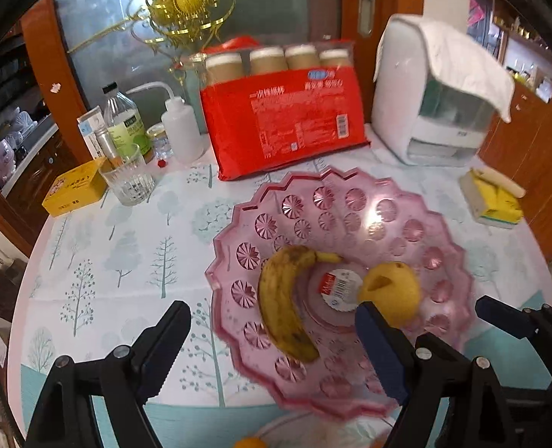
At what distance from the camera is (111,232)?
1.074 ft

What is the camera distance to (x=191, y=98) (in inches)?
18.40

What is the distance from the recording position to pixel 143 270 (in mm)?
283

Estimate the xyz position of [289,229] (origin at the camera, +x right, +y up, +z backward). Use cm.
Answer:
(1.6, -0.6, -28.2)

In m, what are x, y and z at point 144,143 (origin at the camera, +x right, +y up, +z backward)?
(-0.269, 0.172, -0.412)

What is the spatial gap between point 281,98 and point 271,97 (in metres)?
0.015

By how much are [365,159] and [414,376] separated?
41.7 cm

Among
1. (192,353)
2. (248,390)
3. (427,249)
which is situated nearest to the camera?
(248,390)

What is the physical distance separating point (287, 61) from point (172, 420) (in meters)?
0.516

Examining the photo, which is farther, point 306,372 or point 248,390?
point 248,390

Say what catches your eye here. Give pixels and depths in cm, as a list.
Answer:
- banana [283,300]: 19.7 cm
- pink fruit dish [348,208]: 29.5 cm

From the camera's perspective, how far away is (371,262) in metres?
0.277

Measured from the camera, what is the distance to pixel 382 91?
1.250 ft

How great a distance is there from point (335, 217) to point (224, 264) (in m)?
0.156

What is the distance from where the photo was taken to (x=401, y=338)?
0.248 feet

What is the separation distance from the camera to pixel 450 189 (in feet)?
1.208

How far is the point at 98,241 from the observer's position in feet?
1.041

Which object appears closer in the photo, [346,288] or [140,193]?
[346,288]
